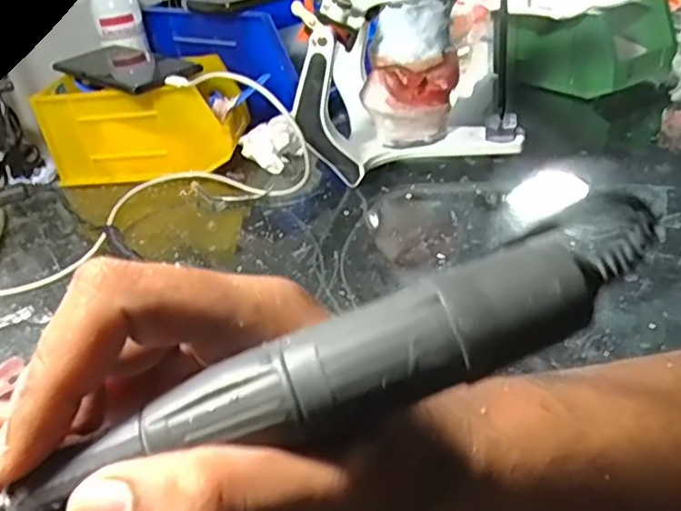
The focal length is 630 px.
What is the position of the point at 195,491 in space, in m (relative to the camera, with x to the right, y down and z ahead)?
(-0.030, 0.048, 0.130)

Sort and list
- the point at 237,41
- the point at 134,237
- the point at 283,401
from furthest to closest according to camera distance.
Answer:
the point at 237,41, the point at 134,237, the point at 283,401

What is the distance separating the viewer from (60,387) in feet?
0.472

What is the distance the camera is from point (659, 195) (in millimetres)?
475

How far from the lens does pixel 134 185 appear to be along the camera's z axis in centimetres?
59.1

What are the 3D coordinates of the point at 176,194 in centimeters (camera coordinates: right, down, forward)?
(-14.7, -5.5, 56.8)

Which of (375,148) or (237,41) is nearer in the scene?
(375,148)

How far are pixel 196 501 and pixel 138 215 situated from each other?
0.440 metres

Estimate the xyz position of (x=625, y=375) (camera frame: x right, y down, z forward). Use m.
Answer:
(0.101, 0.043, 0.225)

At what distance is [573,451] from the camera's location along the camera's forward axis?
201 mm

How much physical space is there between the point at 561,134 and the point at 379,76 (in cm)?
28.9

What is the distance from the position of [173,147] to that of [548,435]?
1.508 feet

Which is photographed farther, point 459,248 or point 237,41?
point 237,41

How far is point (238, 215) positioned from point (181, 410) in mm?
382

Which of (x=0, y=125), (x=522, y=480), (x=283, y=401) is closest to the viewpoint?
(x=283, y=401)

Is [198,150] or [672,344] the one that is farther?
[198,150]

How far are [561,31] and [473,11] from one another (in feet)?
0.890

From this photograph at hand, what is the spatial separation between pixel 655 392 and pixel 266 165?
0.424 m

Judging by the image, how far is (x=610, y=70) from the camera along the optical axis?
640 mm

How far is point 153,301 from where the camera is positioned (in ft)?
0.493

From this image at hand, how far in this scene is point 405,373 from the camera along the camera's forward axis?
14.6cm

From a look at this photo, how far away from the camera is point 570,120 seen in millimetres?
685

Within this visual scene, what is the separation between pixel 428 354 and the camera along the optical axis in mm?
146
